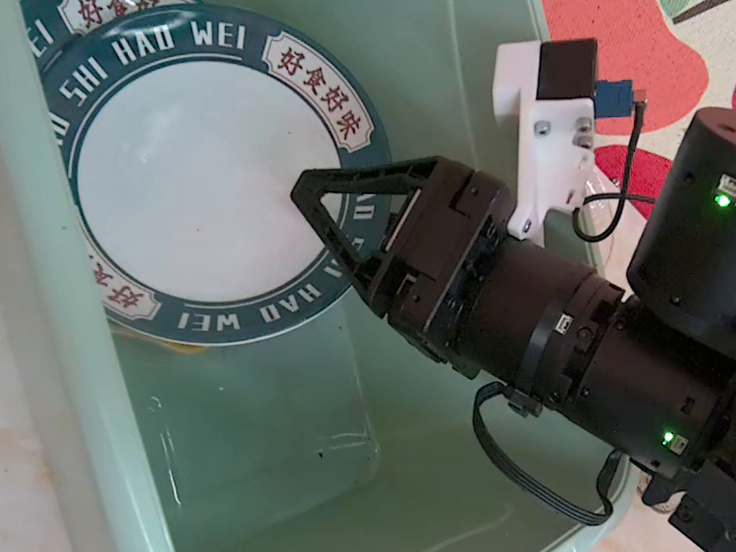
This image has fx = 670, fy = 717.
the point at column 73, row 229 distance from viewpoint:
18.9 cm.
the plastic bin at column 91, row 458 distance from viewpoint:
17.7 cm.
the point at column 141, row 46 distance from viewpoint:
37.4 cm.
